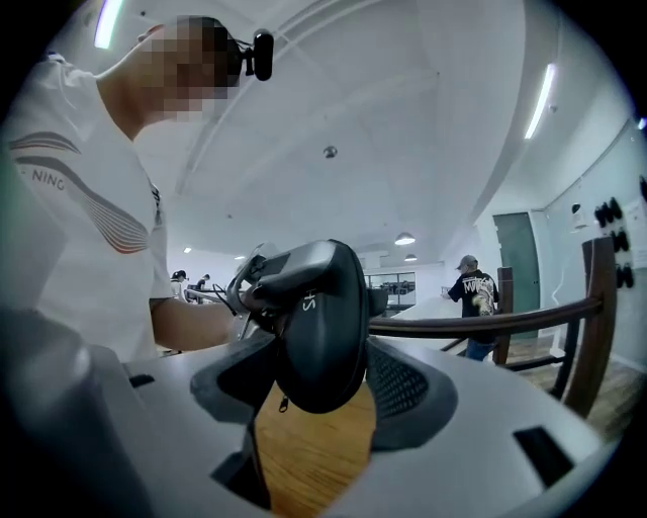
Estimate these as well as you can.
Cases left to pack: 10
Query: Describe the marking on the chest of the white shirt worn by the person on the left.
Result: The shirt has wavy, striped bands in grey and reddish tones, with some dark lettering.
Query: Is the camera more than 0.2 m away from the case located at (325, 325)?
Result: no
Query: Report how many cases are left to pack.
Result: 10 cases
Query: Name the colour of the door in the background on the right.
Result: The door is a greyish green.
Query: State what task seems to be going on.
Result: Handling a zippered black case
